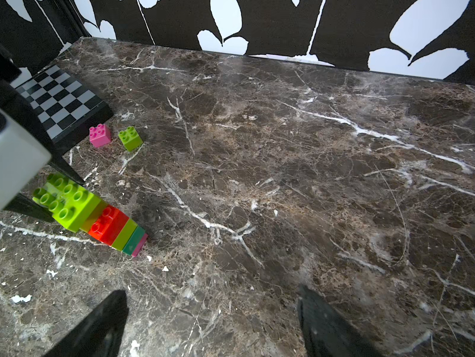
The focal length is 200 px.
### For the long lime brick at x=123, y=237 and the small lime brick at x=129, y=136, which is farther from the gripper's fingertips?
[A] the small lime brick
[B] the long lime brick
[A] the small lime brick

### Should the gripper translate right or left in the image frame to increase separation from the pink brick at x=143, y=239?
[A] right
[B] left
[A] right

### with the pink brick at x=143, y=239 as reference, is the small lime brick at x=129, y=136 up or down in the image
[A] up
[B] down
[A] up

